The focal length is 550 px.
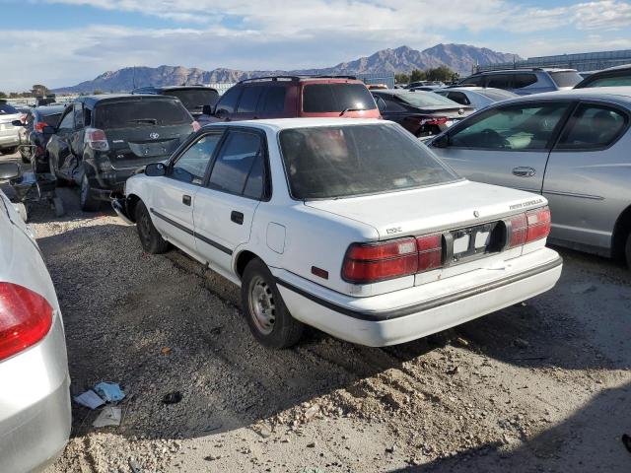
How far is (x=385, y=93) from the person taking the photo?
1247 centimetres

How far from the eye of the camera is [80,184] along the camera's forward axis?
8320mm

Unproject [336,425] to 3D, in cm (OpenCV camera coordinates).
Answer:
(12, 104, 302)

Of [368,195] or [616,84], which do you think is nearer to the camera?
[368,195]

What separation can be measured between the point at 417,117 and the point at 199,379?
8.75 m

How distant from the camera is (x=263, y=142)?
388 cm

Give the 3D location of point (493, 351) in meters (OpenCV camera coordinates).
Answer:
(1.21, 0.78, 3.75)

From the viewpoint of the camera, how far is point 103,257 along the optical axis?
19.6ft

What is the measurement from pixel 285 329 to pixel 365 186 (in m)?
1.08

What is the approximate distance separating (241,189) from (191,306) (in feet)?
4.04

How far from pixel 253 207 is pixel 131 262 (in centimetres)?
261

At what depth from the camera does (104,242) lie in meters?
6.54

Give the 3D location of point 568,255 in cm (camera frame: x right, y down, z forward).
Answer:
(252, 19, 548)

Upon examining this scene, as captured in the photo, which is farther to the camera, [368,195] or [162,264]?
[162,264]

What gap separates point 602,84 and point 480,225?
6950 mm

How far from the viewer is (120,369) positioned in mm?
3664

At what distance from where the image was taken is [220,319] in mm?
4344

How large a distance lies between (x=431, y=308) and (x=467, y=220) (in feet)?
1.92

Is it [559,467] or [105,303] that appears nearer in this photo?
[559,467]

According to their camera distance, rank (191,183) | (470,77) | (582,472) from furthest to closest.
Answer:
(470,77), (191,183), (582,472)

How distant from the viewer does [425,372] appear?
3.49m

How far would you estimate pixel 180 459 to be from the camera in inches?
110

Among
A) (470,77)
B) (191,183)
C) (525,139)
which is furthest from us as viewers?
(470,77)
